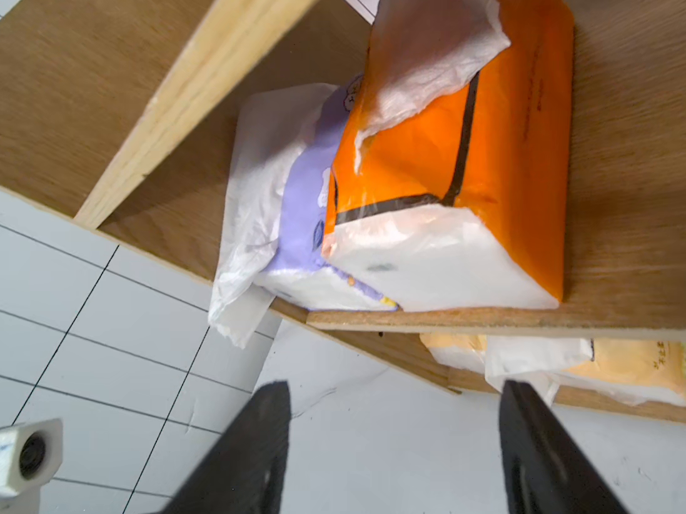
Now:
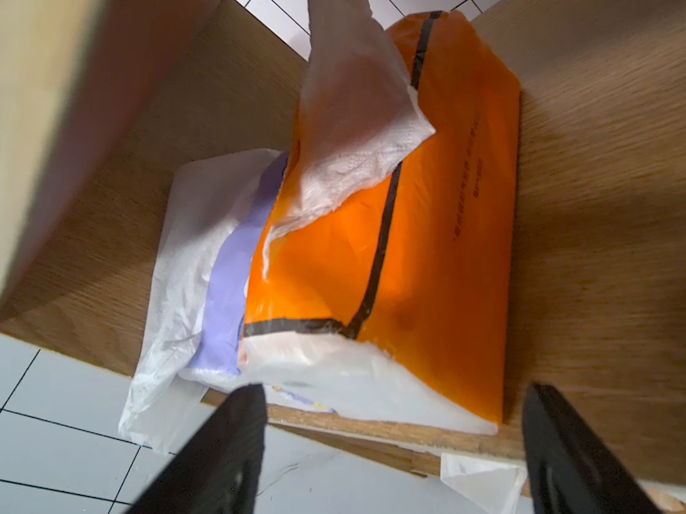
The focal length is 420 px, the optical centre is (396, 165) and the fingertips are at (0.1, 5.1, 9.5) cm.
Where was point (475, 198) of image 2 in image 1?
[538, 112]
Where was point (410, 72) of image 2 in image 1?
out of view
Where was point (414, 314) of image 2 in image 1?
[497, 193]
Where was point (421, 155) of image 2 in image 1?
[497, 65]
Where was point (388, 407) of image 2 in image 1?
[463, 285]
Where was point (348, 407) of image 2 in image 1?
[418, 296]
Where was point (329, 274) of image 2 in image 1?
[417, 165]
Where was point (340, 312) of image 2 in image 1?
[435, 189]
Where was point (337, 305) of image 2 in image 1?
[431, 184]
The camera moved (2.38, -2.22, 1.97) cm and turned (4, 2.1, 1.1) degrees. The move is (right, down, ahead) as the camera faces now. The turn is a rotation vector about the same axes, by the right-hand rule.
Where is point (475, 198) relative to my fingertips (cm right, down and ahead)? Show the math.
Match in image 1: (538, 112)
Lens distortion: small, but non-square pixels can throw off triangulation
Depth ≈ 16.8 cm
Right of the camera = (x − centre x) × depth ÷ focal length = (475 − 396) × 16.8 ÷ 420 = 3.2 cm
Down from the camera = (y − centre y) × depth ÷ focal length = (198 − 165) × 16.8 ÷ 420 = 1.3 cm
Offset = (right, down, depth) − fingertips = (3.2, 1.3, 16.8) − (0.1, 5.1, 9.5) = (3.1, -3.8, 7.3) cm
Between the fingers? no
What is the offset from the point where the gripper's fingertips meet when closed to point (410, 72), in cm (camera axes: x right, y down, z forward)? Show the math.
Match in image 1: out of view, so can't triangulate
Depth ≈ 16.8 cm
Right of the camera ≈ 0.5 cm
Down from the camera ≈ -3.5 cm
Offset = (right, down, depth) − fingertips = (0.5, -3.5, 16.8) − (0.1, 5.1, 9.5) = (0.4, -8.6, 7.3) cm
Between the fingers? no
